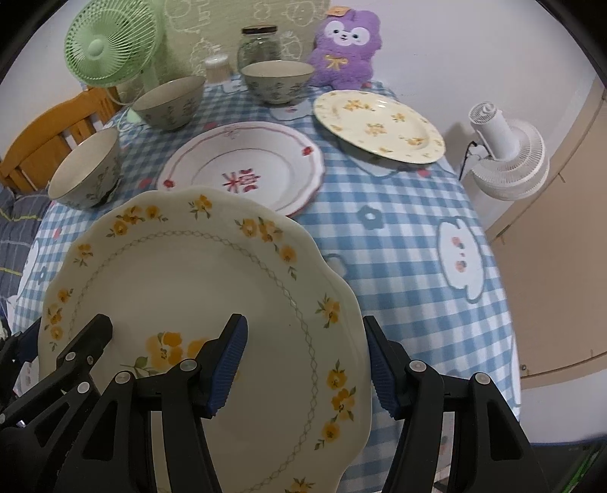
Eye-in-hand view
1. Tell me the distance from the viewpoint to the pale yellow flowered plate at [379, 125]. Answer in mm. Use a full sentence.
From where the picture was taken, the pale yellow flowered plate at [379, 125] is about 317 millimetres away.
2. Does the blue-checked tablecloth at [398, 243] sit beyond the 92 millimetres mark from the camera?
Yep.
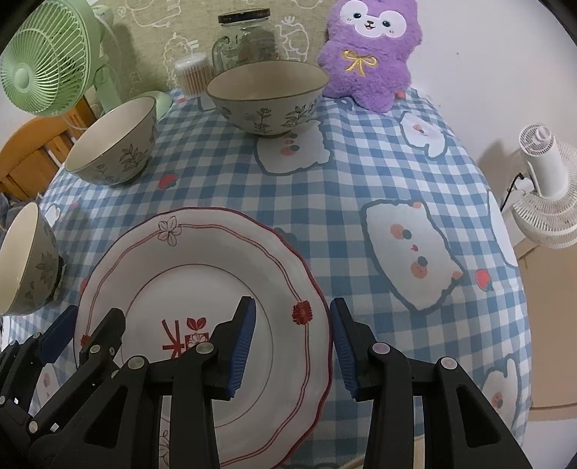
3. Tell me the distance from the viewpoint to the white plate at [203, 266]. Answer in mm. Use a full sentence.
From where the picture was taken, the white plate at [203, 266] is about 158 millimetres away.
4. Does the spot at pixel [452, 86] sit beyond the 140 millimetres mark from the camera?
Yep.
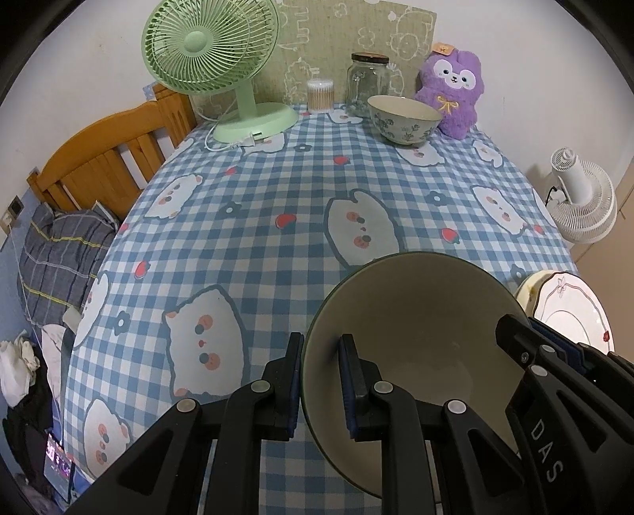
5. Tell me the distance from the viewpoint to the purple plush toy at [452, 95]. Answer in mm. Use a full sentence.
From where the picture was taken, the purple plush toy at [452, 95] is about 317 millimetres away.
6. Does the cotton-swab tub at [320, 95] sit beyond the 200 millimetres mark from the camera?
Yep.
